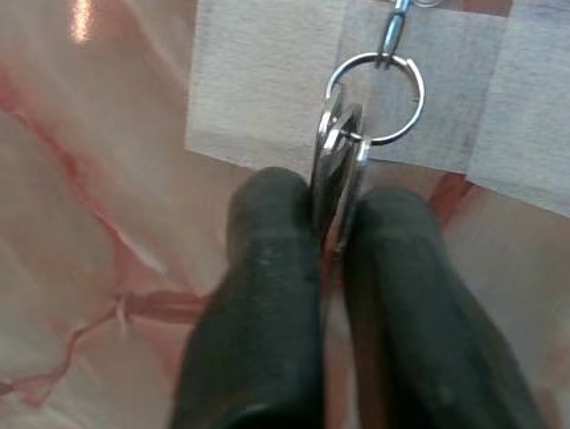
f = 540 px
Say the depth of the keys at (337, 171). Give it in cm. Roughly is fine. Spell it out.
Eleven centimetres
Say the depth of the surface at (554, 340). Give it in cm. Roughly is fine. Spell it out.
Thirteen centimetres
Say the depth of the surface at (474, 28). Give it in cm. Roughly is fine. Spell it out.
Eleven centimetres
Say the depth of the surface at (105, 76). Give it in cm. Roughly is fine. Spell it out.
Fourteen centimetres
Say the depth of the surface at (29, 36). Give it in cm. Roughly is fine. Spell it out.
Fourteen centimetres
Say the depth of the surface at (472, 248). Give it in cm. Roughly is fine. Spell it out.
Thirteen centimetres
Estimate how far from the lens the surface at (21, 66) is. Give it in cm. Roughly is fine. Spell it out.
Fourteen centimetres
